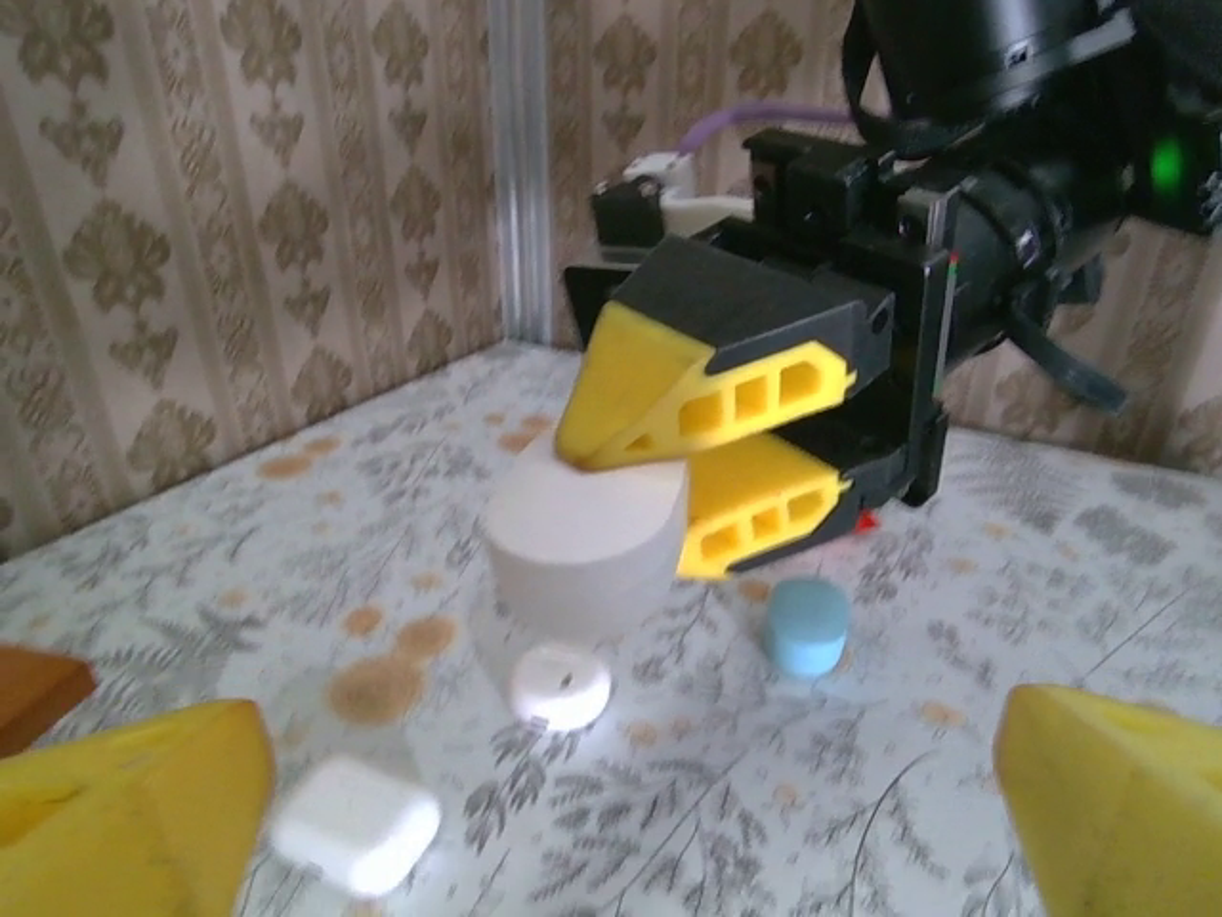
Moving the small white disc over to the white pebble-shaped case at [358, 826] requires a horizontal shift in the frame to the left.
Toward the white pebble-shaped case at [358, 826], the small white disc must move in the image in this vertical direction: down.
